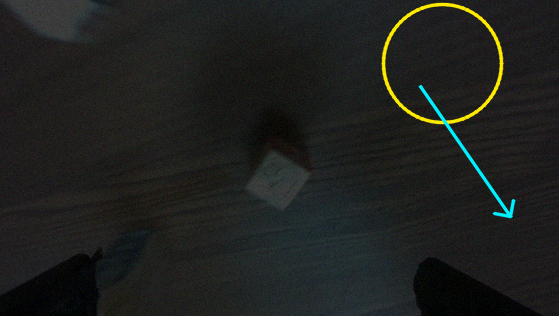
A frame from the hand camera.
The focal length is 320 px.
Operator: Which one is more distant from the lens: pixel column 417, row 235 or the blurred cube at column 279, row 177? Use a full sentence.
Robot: Of pixel column 417, row 235 and the blurred cube at column 279, row 177, the one farther from the camera is pixel column 417, row 235.
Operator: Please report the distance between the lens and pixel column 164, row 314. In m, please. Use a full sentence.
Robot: Looking through the camera, pixel column 164, row 314 is about 0.277 meters away.
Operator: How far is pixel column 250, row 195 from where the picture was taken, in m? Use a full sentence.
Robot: Seen from the camera, pixel column 250, row 195 lies at a depth of 0.233 meters.
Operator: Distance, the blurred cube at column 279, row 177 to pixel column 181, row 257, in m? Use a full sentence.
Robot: The distance from the blurred cube at column 279, row 177 to pixel column 181, row 257 is 0.120 meters.
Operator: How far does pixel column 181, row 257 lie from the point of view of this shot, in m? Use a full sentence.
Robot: Pixel column 181, row 257 appears at a camera distance of 0.254 meters.
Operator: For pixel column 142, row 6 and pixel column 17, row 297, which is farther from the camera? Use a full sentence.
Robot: When pixel column 142, row 6 and pixel column 17, row 297 are compared by camera distance, the farther is pixel column 142, row 6.
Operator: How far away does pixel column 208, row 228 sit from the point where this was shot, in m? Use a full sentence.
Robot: From the look of it, pixel column 208, row 228 is 0.244 meters from the camera.
